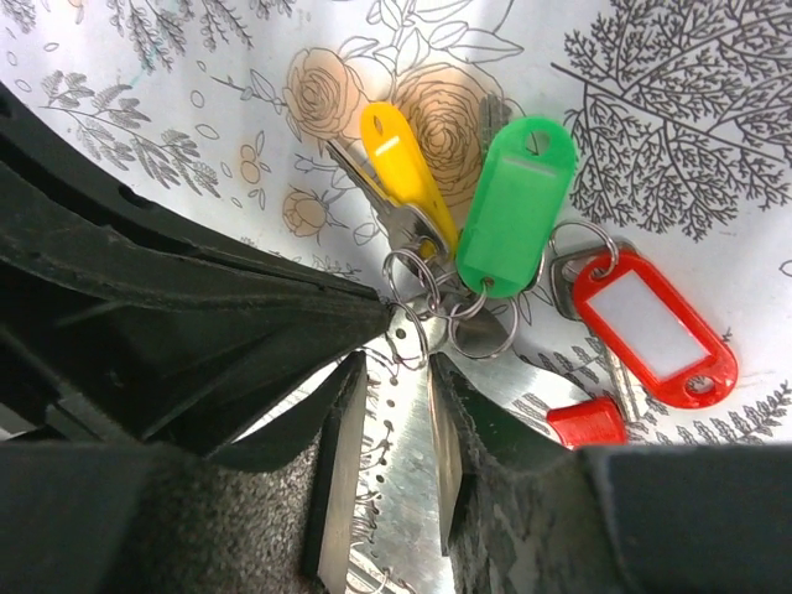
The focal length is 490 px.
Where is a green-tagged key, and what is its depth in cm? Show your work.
Position in the image: (529, 166)
Edges: (487, 294), (545, 119)
Span in pixels = sqrt((545 - 487)^2 + (294 - 119)^2) = 184 px
Real span ≈ 4.8 cm
Distance from the camera = focal length * real span / span in pixels = 490 * 4.8 / 184 = 12.8 cm
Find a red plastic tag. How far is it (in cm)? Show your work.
Position in the image: (634, 308)
Edges: (590, 262), (718, 401)
Span in pixels = sqrt((718 - 590)^2 + (401 - 262)^2) = 189 px
Real span ≈ 4.8 cm
Distance from the camera = focal length * real span / span in pixels = 490 * 4.8 / 189 = 12.4 cm
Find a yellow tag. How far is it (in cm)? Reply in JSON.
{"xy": [397, 160], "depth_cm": 13.2}
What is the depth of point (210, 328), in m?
0.126
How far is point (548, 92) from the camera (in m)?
0.118
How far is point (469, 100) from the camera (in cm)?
12.7
